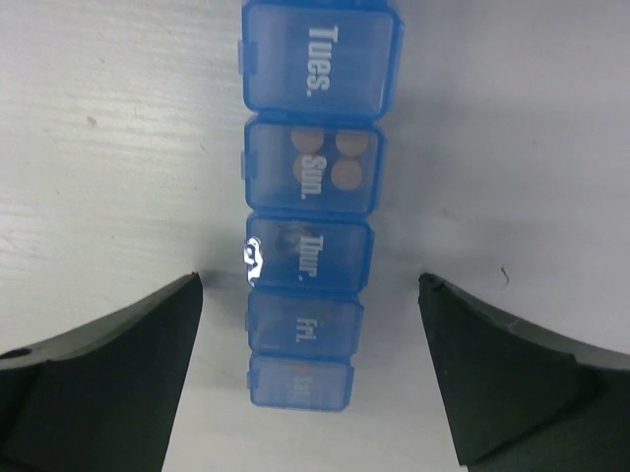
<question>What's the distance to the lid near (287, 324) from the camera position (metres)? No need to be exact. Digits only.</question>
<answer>0.13</answer>
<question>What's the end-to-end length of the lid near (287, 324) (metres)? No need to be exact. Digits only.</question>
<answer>0.04</answer>
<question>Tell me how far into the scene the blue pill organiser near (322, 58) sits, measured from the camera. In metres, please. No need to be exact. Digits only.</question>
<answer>0.09</answer>
